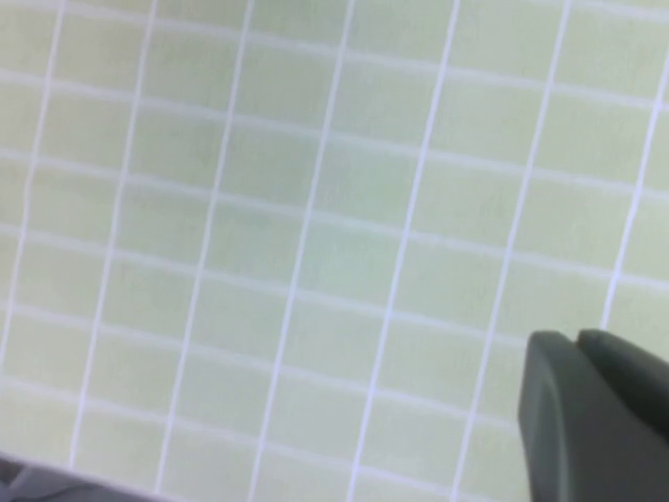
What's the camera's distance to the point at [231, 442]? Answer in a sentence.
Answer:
The point at [231, 442] sits about 32.4 cm away.
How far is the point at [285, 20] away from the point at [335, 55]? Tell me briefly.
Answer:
About 2.9 cm, straight-line.
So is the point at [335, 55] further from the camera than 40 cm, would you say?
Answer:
no
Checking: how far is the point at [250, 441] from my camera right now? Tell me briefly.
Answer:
About 32.2 cm from the camera.
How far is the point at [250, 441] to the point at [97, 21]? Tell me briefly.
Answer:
Roughly 22.6 cm.
